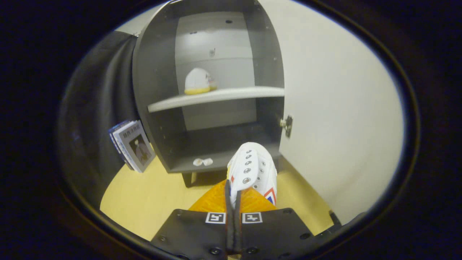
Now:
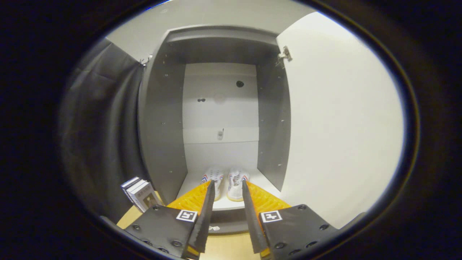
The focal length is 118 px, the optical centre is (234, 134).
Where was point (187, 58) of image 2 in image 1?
[181, 13]
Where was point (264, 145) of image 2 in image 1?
[258, 58]
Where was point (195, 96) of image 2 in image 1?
[187, 31]
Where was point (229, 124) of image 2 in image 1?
[220, 46]
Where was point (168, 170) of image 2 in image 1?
[155, 68]
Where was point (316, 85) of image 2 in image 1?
out of view
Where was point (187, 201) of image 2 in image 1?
on the gripper
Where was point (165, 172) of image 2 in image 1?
[152, 67]
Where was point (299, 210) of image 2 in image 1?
on the gripper
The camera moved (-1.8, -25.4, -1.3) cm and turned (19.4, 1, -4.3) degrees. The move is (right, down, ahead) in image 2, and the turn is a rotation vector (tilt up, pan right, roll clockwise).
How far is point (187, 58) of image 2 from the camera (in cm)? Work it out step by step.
In image 1: (181, 13)
Lens distortion: too large to triangulate
Estimated depth ≈ 37.4 cm
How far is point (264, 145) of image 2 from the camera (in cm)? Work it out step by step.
In image 1: (258, 58)
Lens distortion: too large to triangulate
Estimated depth ≈ 48.7 cm
